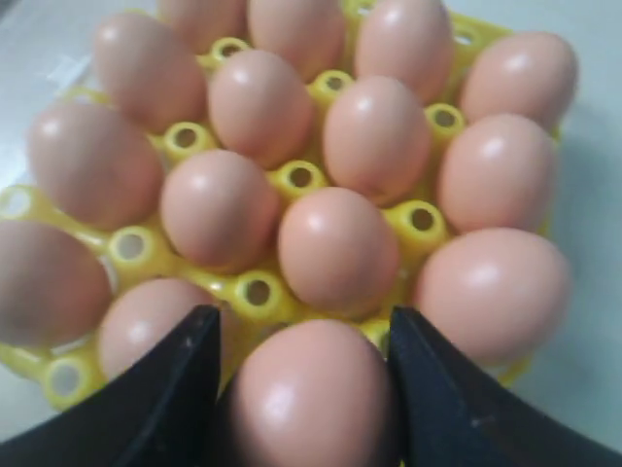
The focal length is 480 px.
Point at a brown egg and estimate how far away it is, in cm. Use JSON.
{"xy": [311, 399], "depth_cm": 9.2}
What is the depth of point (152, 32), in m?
0.189
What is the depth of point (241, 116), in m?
0.176
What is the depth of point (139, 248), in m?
0.180
